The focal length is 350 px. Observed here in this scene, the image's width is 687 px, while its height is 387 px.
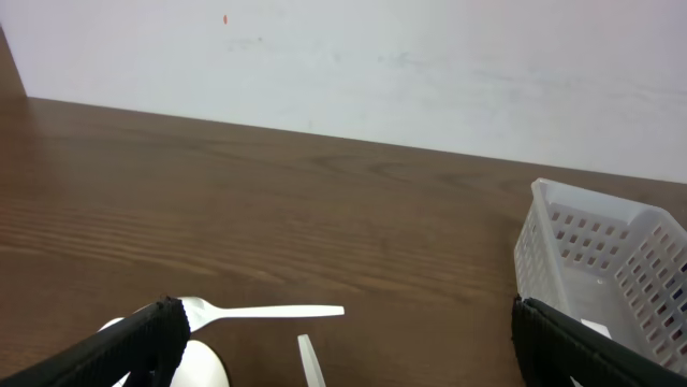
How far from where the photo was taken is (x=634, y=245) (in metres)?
0.315

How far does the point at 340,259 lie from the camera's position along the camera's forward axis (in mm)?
354

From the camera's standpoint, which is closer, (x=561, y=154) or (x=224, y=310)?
(x=224, y=310)

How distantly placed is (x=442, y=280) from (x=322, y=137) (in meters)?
0.345

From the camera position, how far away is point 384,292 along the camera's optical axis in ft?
1.063

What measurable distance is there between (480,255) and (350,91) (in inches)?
13.06

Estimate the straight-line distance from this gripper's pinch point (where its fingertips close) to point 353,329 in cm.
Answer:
20.7

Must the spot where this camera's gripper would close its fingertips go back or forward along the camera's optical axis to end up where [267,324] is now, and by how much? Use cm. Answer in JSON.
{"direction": "forward", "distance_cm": 18.5}

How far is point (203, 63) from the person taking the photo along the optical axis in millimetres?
561

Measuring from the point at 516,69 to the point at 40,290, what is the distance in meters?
0.637

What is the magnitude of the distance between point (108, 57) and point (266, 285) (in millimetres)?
505

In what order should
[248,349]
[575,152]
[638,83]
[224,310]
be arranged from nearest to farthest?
1. [248,349]
2. [224,310]
3. [638,83]
4. [575,152]

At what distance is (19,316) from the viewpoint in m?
0.259

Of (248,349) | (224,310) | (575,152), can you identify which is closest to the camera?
(248,349)

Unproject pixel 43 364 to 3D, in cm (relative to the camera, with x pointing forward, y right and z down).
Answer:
(6.0, -5.3, 3.0)

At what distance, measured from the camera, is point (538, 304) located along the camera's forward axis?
84 millimetres

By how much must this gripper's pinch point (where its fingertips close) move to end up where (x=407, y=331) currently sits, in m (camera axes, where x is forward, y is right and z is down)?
(0.196, 0.052, 0.081)

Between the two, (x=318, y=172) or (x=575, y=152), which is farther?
(x=575, y=152)

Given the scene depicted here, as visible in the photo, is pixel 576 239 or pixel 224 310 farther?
pixel 576 239

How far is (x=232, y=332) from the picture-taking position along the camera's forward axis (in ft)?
0.886

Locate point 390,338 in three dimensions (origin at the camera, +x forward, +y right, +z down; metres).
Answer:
(0.284, 0.036, 0.117)

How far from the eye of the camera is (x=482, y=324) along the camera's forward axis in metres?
0.308

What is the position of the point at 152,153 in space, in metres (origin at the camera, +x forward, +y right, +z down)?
(0.489, -0.272, -0.058)

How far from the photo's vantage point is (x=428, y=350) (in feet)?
0.913

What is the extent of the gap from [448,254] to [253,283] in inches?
8.16

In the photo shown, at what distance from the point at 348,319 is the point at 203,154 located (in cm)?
33.9

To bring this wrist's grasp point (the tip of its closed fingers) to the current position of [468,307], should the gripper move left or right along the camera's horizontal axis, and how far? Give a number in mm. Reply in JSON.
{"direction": "right", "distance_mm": 114}
